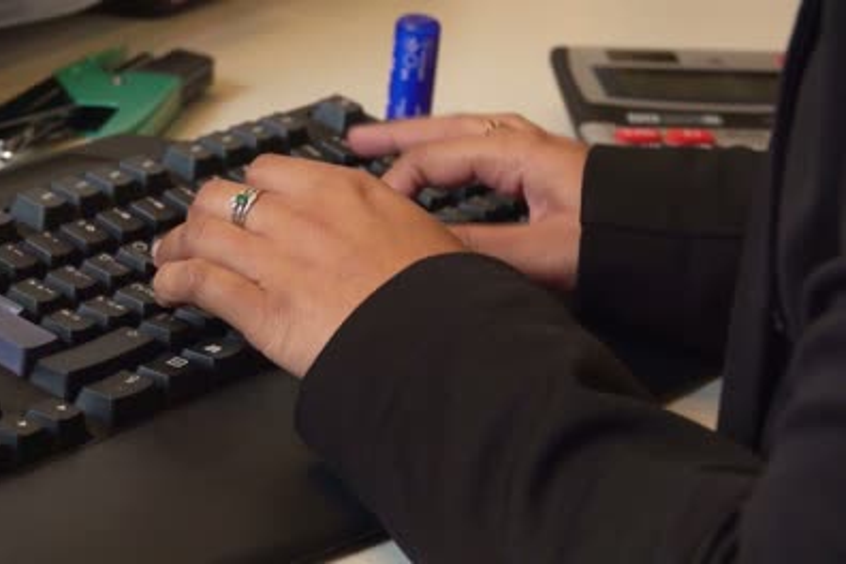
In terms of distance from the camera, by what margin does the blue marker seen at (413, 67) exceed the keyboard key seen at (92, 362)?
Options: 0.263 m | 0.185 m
0.263 m
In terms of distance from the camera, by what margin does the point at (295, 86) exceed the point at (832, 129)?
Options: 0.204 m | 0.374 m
0.374 m
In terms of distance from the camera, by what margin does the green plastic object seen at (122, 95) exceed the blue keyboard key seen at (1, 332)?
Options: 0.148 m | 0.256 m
0.256 m
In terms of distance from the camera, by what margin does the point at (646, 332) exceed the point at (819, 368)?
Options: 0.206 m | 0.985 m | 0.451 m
0.206 m
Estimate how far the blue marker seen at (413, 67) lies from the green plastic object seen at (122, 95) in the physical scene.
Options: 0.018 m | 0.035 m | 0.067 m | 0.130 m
0.130 m
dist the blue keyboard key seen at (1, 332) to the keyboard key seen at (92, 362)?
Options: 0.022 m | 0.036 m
0.036 m
